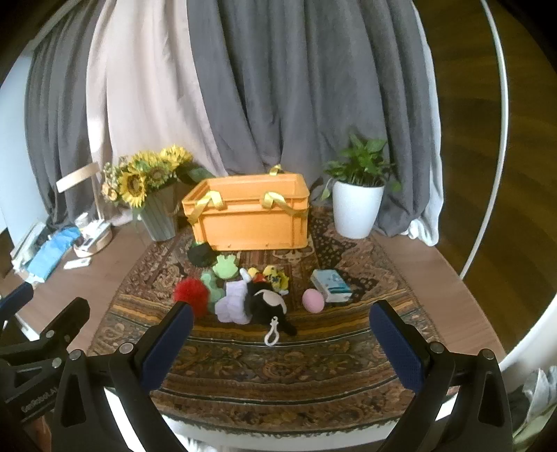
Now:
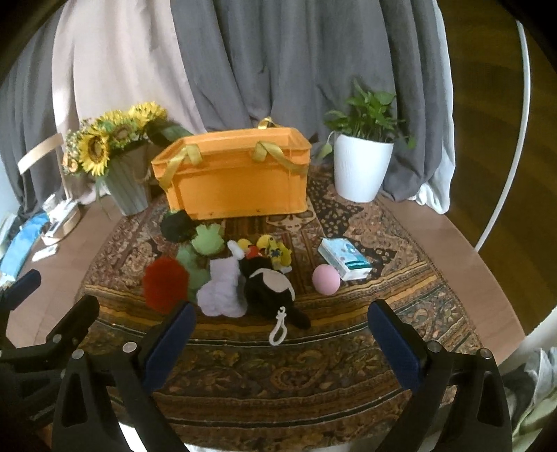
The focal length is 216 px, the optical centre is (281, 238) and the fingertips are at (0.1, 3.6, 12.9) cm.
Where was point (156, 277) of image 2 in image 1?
[183, 292]
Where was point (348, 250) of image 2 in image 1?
[333, 279]
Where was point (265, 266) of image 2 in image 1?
[266, 288]
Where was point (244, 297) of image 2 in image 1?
[249, 310]
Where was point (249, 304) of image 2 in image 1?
[253, 315]
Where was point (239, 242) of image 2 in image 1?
[249, 269]
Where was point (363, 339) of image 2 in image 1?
[337, 346]
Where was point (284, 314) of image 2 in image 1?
[276, 322]
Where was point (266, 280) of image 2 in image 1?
[265, 297]
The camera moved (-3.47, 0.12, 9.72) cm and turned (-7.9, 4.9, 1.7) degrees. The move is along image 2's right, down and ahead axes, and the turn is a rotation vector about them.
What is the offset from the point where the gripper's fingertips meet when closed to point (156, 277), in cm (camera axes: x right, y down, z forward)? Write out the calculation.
Same point in image 1: (183, 292)
Lens distortion: too large to triangulate
Depth ≈ 23.9 cm
Right of the camera ≈ -16.1 cm
Down from the camera ≈ 4.9 cm
From the fingertips = (right, down, depth) − fingertips = (-16.1, 4.9, 23.9) − (0.1, 3.6, 12.9) = (-16.2, 1.3, 11.0) cm
Would closing now pinch that exact spot? no
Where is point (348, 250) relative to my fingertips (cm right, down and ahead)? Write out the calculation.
Same point in image 1: (333, 279)
Lens distortion: small
Corrected for the turn = (333, 279) rotated by (7.9, -4.9, -1.7) degrees = (314, 247)
Disparity in x = 314 − 348 = -34 px
Pixels from centre = 314 − 281 = 33 px
Depth = (focal length × move right − pixels from centre × move ahead) ÷ disparity = (216 × (-3.47) − 33 × 9.72) ÷ (-34) = (-749.52 − 320.76) ÷ (-34) = -1070.28 ÷ (-34) = 31.5 cm
Right of the camera ≈ 10.2 cm
Down from the camera ≈ 1.8 cm
From the fingertips = (right, down, depth) − fingertips = (10.2, 1.8, 31.5) − (0.1, 3.6, 12.9) = (10.1, -1.8, 18.6) cm
Would closing now pinch that exact spot? no
